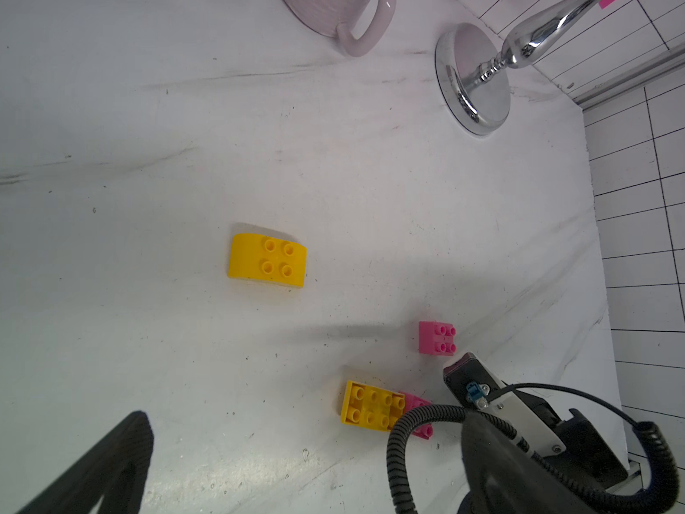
How big is the sideways gap from the hand to the lilac mug seen at [329, 17], and which way? In centimeters, please.
Answer:
2.1 cm to the right
fingertips to the lilac mug seen at [329, 17], forward component along the gripper's axis only? In centimeters, please.
Answer:
28.4 cm
